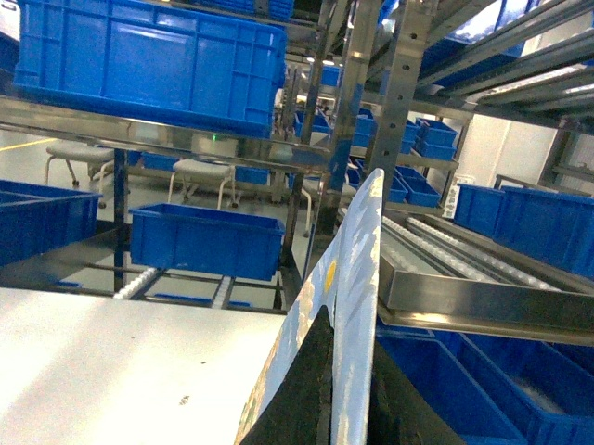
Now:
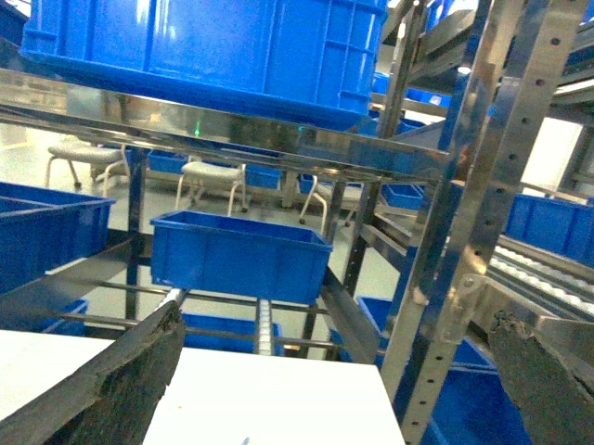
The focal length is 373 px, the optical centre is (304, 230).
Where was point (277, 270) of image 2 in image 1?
[237, 251]
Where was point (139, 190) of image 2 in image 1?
[123, 186]
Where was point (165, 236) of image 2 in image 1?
[141, 223]
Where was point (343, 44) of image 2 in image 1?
[246, 73]
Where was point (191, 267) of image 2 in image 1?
[164, 249]
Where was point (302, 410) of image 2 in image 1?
[224, 341]
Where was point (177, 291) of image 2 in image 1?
[152, 270]
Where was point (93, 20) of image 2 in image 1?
[64, 62]
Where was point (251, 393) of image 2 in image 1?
[188, 330]
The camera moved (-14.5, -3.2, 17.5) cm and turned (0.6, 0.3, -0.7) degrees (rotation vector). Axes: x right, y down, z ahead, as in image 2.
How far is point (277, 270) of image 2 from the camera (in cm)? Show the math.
Match in image 1: (237, 251)
Lens distortion: small
Without the rotation = (237, 251) rotated by (-0.6, -0.3, 0.7) degrees = (235, 254)
Disparity in x = 235 − 277 = -42 px
Pixels from centre = 235 − 304 = -69 px
Depth = (focal length × move right − pixels from centre × move ahead) ÷ disparity = (373 × (-14.5) − (-69) × 17.5) ÷ (-42) = (-5408.5 − (-1207.5)) ÷ (-42) = -4201 ÷ (-42) = 100.0 cm
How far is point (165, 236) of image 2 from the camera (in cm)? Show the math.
Match in image 1: (141, 223)
Lens distortion: small
Without the rotation = (141, 223) rotated by (-0.6, -0.3, 0.7) degrees = (139, 225)
Disparity in x = 139 − 165 = -26 px
Pixels from centre = 139 − 304 = -165 px
Depth = (focal length × move right − pixels from centre × move ahead) ÷ disparity = (373 × (-14.5) − (-165) × 17.5) ÷ (-26) = (-5408.5 − (-2887.5)) ÷ (-26) = -2521 ÷ (-26) = 97.0 cm
